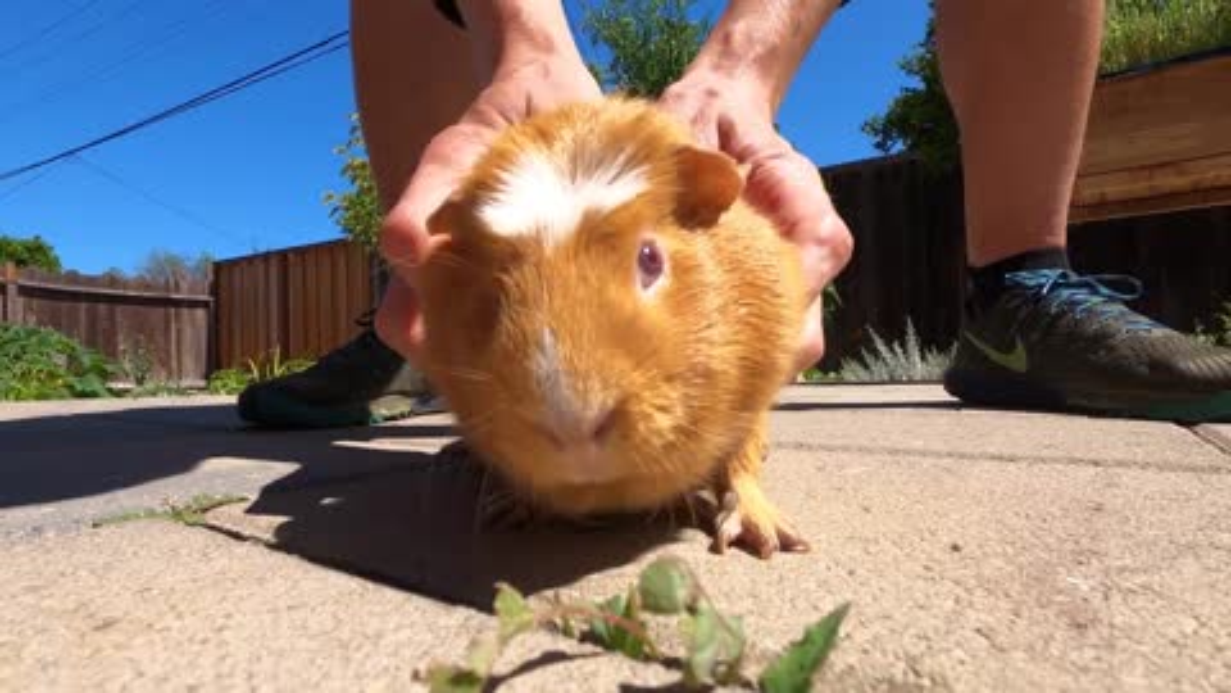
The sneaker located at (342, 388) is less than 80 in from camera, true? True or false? True.
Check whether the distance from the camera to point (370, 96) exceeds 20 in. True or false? True.
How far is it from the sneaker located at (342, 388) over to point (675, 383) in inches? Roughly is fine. Roughly 24 in.
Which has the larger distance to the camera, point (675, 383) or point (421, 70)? Point (421, 70).
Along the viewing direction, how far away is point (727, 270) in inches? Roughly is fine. Roughly 23 in.
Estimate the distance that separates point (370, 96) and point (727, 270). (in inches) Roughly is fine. Roughly 21 in.
